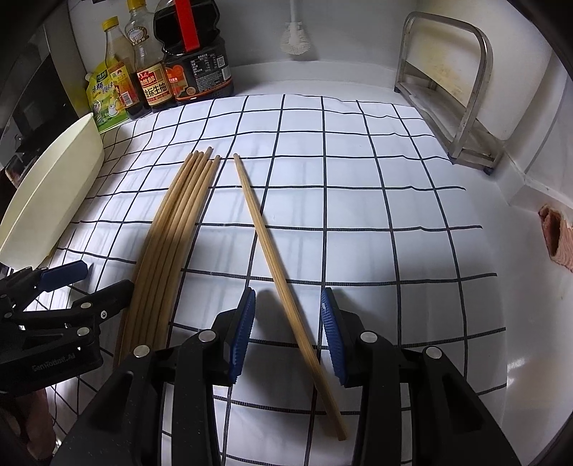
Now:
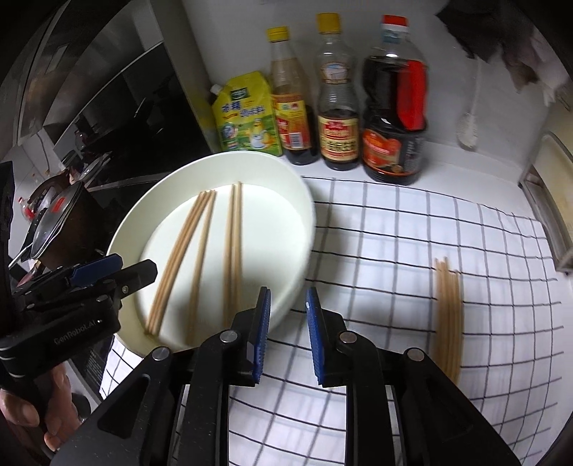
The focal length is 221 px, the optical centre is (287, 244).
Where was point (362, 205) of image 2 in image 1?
[152, 130]
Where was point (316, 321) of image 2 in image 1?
on the gripper
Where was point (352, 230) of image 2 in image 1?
[136, 152]
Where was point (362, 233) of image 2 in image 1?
[142, 151]
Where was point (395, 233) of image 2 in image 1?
[168, 143]
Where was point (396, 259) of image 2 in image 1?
[155, 163]
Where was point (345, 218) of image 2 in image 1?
[137, 145]
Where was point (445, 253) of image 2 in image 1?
[212, 145]
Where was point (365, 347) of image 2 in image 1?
on the gripper
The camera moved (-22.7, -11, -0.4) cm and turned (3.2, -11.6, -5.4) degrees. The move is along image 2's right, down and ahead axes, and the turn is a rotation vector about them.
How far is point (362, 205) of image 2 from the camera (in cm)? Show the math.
In image 1: (152, 130)
Lens distortion: too large to triangulate
Depth ~ 28.4 cm
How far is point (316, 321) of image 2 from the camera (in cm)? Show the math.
In image 1: it moves with the camera, so can't triangulate
Depth ~ 9.1 cm
